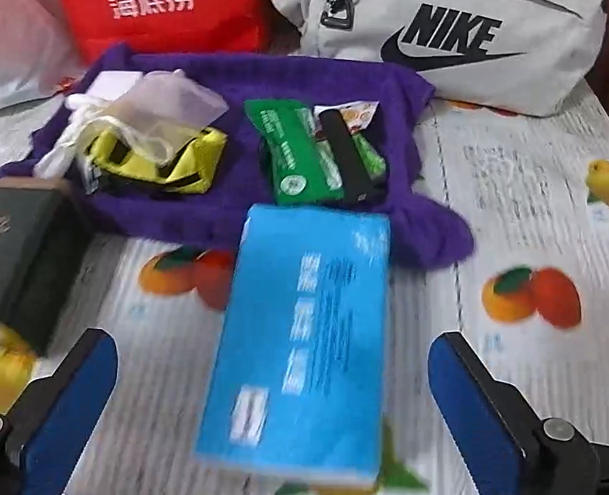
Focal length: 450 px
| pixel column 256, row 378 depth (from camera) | 21 cm. |
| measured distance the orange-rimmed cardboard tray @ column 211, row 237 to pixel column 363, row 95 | No orange-rimmed cardboard tray visible. |
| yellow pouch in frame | Yes. |
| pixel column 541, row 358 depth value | 27 cm. |
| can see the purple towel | Yes. |
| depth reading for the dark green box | 24 cm. |
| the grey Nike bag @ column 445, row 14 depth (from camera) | 36 cm. |
